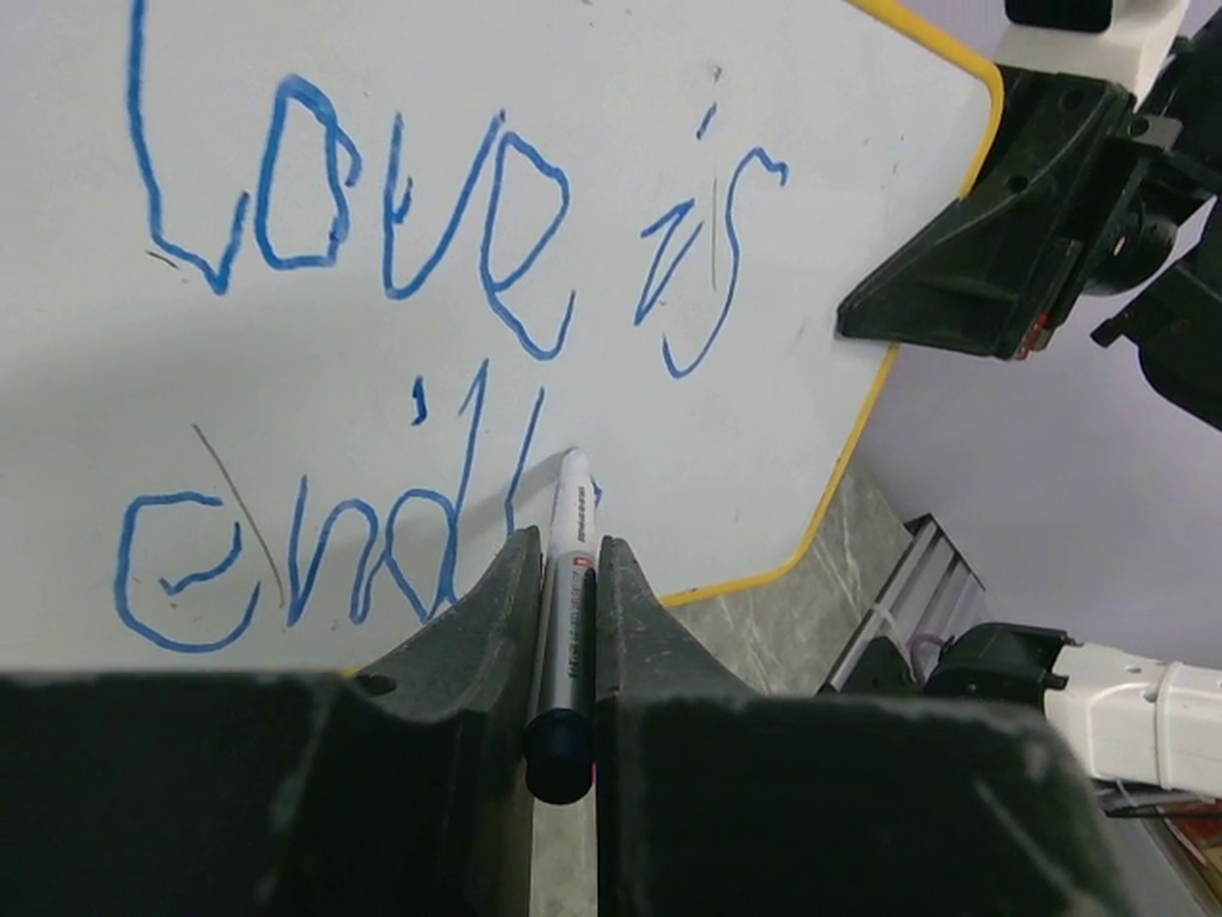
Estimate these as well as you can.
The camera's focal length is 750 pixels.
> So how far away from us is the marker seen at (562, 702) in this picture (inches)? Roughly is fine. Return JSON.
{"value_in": 4}
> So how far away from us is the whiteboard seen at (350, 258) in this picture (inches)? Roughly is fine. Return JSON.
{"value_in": 6}
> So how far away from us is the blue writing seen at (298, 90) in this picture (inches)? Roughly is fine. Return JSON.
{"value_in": 5}
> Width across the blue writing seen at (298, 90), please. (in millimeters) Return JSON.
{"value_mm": 17}
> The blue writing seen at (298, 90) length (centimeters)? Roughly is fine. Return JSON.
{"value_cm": 3}
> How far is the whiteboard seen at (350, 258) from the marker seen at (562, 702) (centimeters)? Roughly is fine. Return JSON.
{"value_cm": 11}
